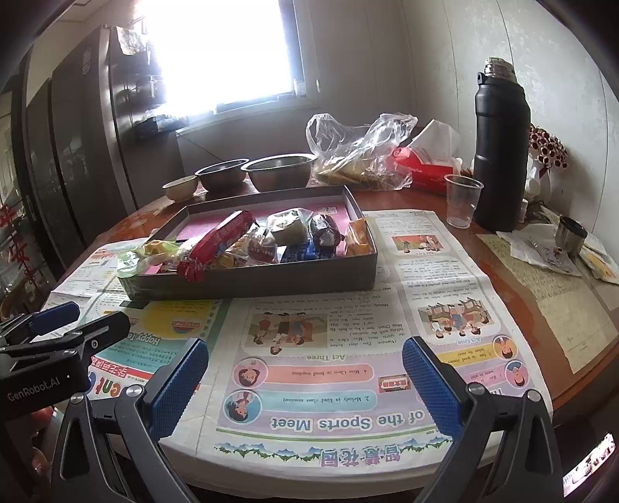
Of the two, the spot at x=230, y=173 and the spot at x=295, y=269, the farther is the spot at x=230, y=173.
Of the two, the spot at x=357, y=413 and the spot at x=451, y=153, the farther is the spot at x=451, y=153.
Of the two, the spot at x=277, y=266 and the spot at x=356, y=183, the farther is the spot at x=356, y=183.
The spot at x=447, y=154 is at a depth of 40.7 cm.
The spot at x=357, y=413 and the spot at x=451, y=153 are 52.5 cm apart.
